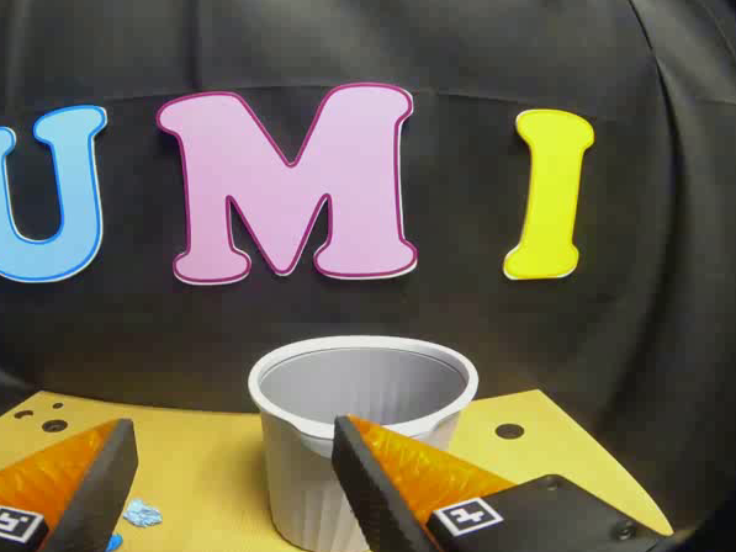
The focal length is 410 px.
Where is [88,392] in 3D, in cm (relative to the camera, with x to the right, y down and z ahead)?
(-51.3, 27.4, 58.7)

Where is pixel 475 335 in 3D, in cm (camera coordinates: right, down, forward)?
(17.7, 10.6, 61.1)

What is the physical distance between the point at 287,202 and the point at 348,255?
11.4cm

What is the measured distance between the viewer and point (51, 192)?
1.438ft

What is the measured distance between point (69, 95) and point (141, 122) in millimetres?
142

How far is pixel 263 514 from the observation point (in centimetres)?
41.8

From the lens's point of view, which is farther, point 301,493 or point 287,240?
point 287,240

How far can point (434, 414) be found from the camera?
29.5cm

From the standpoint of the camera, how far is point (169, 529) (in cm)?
35.8

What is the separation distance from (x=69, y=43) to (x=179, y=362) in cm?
63.2

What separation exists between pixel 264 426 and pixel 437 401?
0.186 meters

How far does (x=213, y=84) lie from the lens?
443mm

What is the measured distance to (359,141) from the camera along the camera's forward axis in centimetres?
49.1

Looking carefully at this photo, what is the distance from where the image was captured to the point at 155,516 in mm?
364

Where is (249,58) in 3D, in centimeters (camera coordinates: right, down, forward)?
(-13.5, -33.5, 44.1)

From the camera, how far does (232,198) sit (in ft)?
1.613

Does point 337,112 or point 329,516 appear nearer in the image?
point 329,516

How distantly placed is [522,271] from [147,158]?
58.1 centimetres

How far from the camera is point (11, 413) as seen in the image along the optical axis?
0.510 meters

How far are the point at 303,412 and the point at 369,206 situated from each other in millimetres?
303

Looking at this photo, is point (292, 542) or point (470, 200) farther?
point (470, 200)
